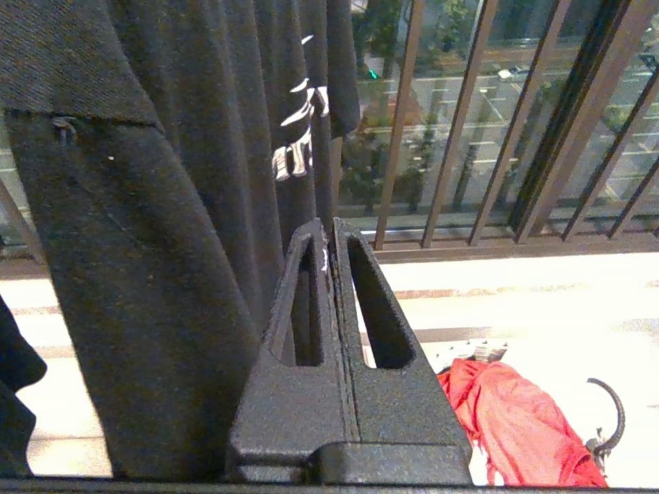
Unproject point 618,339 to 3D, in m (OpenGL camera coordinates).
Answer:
(0.901, -0.293, -1.475)

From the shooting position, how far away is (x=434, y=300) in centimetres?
134.8

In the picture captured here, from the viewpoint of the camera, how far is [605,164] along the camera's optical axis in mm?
1124

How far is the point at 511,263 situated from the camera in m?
1.288

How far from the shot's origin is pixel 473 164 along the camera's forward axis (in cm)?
113.8

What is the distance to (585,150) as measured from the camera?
3.671ft

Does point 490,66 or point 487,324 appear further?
point 487,324

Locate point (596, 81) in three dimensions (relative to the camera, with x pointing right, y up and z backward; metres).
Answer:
(0.545, 0.339, -0.968)

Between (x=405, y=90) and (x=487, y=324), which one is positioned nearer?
(x=405, y=90)

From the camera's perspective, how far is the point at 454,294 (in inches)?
51.29

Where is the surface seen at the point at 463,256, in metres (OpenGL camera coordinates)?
(0.367, -0.025, -1.263)

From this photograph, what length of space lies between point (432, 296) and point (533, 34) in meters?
0.688

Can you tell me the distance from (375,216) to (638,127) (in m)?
0.622

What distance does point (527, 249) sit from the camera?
1259mm

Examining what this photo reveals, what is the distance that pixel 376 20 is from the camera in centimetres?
86.4

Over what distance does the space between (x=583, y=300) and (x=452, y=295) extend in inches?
16.48

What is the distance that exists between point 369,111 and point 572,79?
42.9 centimetres

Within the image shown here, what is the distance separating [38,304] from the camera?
108.1cm

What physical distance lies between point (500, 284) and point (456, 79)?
0.608 meters

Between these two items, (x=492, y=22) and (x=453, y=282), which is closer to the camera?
(x=492, y=22)

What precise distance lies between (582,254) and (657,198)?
0.232 meters
